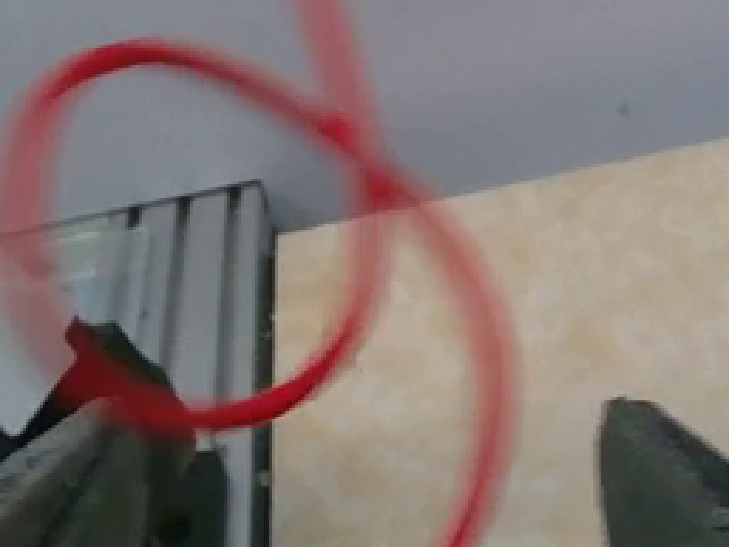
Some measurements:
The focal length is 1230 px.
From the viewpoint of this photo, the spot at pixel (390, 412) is 54.6 centimetres away.
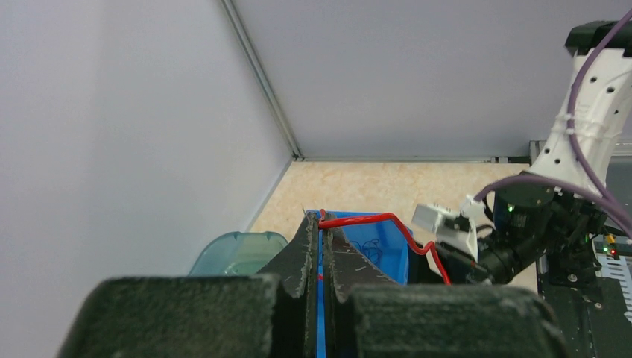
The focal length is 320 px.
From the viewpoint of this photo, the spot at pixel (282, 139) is 112.4 centimetres away.
